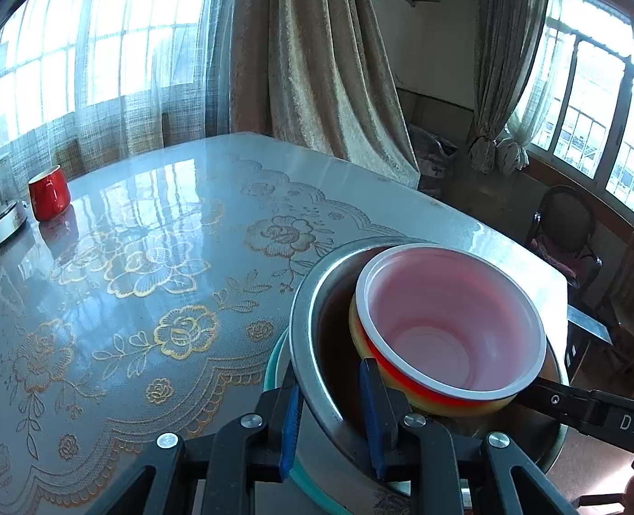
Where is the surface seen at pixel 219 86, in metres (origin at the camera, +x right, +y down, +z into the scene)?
(-0.380, -0.673, 0.893)

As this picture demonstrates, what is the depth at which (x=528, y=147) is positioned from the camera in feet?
4.905

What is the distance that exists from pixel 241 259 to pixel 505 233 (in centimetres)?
212.8

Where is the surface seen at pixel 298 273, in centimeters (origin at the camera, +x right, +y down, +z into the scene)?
(-1.9, 1.6, 27.6)

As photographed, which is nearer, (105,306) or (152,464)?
(152,464)

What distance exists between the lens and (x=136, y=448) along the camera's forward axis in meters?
0.119

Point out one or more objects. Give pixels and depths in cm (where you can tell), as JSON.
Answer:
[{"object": "steel bowl", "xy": [315, 353], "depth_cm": 10.9}, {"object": "glass-topped table", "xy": [151, 267]}, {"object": "red mug", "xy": [49, 192]}]

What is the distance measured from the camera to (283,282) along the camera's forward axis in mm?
264

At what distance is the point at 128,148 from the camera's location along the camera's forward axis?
0.760 metres

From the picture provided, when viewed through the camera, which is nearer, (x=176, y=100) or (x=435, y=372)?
(x=435, y=372)

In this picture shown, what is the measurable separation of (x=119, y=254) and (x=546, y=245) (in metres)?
2.061

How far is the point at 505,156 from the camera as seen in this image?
1.531m

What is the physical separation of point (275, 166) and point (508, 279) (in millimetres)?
488

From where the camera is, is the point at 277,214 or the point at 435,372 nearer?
the point at 435,372

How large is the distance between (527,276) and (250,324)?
0.387 m

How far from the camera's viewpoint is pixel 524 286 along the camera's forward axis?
0.310 m

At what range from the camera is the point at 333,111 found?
96.2cm

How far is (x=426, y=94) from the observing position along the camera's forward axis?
6.101 feet
